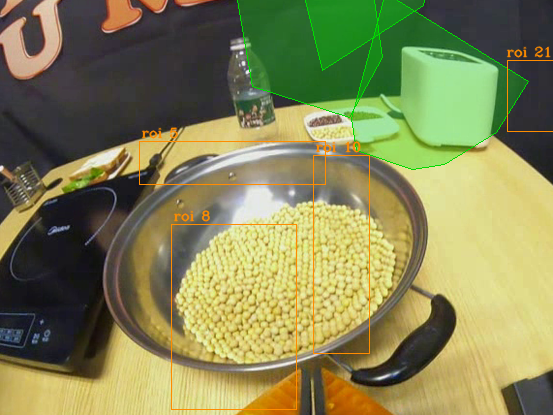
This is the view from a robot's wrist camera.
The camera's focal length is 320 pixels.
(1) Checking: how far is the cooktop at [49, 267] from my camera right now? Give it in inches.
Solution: ~11 inches
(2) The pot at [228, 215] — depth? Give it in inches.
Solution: ~13 inches
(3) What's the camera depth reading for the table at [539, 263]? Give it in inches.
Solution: ~8 inches
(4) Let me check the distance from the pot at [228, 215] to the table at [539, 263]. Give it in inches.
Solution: ~13 inches
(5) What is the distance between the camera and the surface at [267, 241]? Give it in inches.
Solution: ~11 inches
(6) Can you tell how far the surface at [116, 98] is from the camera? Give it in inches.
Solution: ~29 inches
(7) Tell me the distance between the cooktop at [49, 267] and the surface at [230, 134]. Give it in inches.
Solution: ~18 inches
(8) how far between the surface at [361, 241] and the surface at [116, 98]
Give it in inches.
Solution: ~32 inches
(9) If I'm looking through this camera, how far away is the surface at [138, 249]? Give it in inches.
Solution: ~10 inches
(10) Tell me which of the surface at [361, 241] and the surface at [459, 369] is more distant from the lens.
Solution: the surface at [361, 241]
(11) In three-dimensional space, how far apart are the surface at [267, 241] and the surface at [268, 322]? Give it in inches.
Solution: ~4 inches
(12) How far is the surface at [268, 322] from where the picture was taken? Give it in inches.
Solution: ~8 inches
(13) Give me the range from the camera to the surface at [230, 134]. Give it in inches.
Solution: ~25 inches
